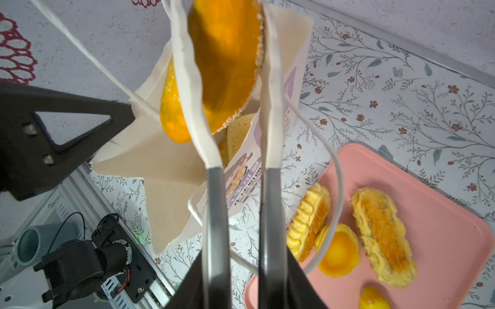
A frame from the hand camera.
<question>Measured horizontally, which is nearer the left border of the photo: the speckled yellow bread @ (385, 243) or the ragged orange pastry @ (224, 23)?
a. the speckled yellow bread
b. the ragged orange pastry</question>
<answer>b</answer>
<question>Nudge the speckled yellow bread @ (385, 243) a little leftward in the picture: are the ragged orange pastry @ (224, 23) and the speckled yellow bread @ (385, 243) then further apart or closer together?
a. further apart
b. closer together</question>
<answer>b</answer>
<question>Subtracting the camera distance of the ragged orange pastry @ (224, 23) from that of the speckled yellow bread @ (385, 243), is the result positive or negative?
a. negative
b. positive</question>
<answer>b</answer>
<question>In a depth map coloured red for near and blue for far, would the ragged orange pastry @ (224, 23) be bluer than the speckled yellow bread @ (385, 243)?
a. yes
b. no</question>
<answer>b</answer>
